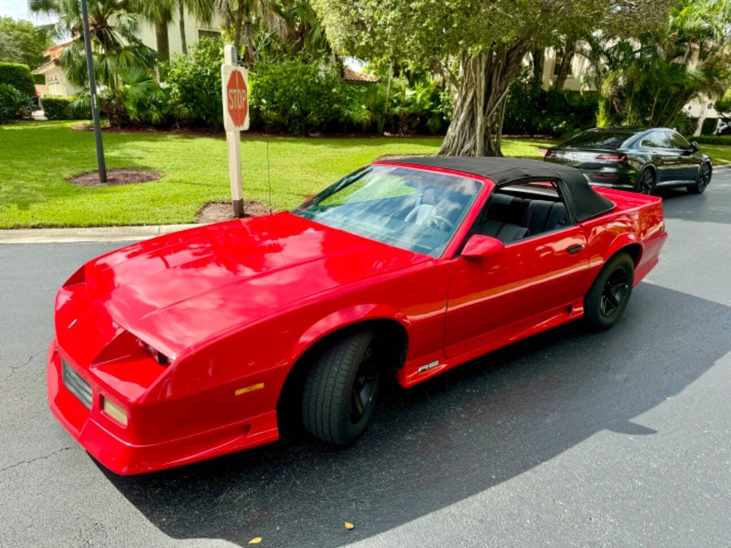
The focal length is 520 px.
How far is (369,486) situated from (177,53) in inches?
768

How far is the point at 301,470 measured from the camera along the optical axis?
8.67ft

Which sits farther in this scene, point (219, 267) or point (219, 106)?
point (219, 106)

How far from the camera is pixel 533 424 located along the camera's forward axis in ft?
10.2

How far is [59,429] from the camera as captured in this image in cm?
288

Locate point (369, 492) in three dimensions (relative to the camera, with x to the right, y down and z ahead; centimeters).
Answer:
(2, 105, 252)

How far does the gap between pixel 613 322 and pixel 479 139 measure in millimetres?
10468

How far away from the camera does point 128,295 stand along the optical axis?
8.63 feet

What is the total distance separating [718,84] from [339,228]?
67.6ft

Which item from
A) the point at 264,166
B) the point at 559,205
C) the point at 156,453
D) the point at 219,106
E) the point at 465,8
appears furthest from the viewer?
the point at 219,106

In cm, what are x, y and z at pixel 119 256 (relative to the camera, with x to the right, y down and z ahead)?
(-150, -11, 319)

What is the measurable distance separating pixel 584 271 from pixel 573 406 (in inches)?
43.9

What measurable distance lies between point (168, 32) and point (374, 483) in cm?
3477

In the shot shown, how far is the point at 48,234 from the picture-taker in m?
6.77

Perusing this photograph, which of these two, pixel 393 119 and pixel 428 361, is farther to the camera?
pixel 393 119

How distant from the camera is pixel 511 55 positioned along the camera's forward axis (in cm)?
1330

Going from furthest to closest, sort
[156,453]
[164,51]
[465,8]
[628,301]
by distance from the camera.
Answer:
[164,51] > [465,8] > [628,301] > [156,453]

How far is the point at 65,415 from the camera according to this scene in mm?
2443

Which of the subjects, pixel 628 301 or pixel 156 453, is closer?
pixel 156 453

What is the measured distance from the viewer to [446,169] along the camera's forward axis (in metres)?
3.71

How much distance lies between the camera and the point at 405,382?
9.81ft

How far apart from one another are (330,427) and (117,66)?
746 inches

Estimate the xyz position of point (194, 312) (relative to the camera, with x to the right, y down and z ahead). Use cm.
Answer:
(-79, 18, 242)
